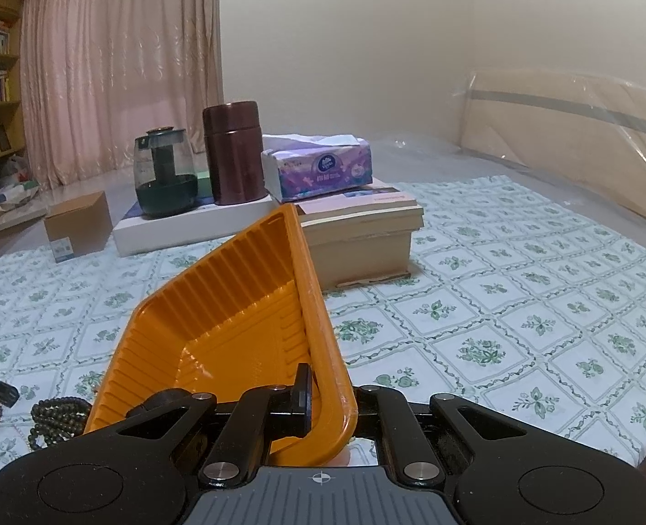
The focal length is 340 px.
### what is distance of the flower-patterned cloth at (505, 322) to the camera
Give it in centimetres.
Around 35.6 centimetres

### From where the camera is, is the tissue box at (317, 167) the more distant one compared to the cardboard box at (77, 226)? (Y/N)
N

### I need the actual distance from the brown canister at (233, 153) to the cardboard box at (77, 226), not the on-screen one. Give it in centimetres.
Around 36.6 centimetres

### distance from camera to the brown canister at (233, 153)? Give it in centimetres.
Around 60.2 centimetres

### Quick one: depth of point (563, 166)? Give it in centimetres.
Around 111.2 centimetres

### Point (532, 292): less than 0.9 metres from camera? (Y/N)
Y

